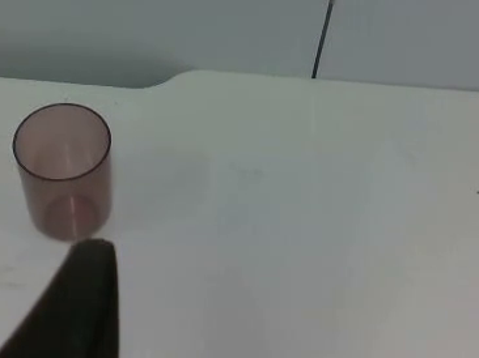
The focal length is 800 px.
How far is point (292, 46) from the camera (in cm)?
71.5
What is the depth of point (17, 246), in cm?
62.3
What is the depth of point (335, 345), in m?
0.568
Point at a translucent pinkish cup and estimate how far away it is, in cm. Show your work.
Position in the image: (63, 141)
Endpoints: (62, 103), (62, 239)
Span in the image = 239 - 103 = 136 px
True span: about 10.7 cm
Distance = focal length * true span / span in the image = 800 * 10.7 / 136 = 62.9 cm
